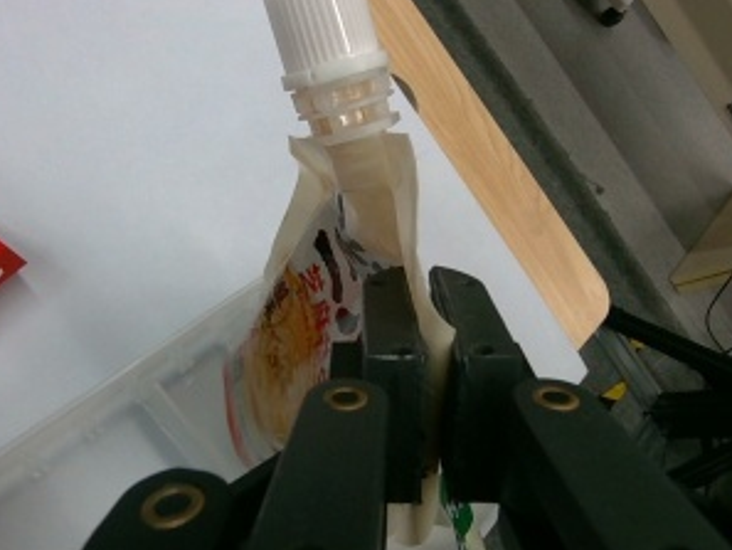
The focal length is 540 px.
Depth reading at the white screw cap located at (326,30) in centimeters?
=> Roughly 8.7 cm.
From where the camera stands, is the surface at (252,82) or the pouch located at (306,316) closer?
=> The pouch located at (306,316), by the look of it.
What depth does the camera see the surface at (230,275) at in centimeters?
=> Roughly 30.1 cm from the viewpoint.
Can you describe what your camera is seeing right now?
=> My black gripper is holding a spouted pouch with a white cap above a translucent plastic container, on a white-covered table with a wooden edge.
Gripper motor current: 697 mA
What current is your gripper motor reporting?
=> 697 mA
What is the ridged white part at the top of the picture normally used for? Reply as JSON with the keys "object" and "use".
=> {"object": "screw cap", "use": "sealing a spout so the contents stay in, and twisting off to open it"}
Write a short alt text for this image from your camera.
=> A robot gripper grasps a capped pouch over a white tabletop.
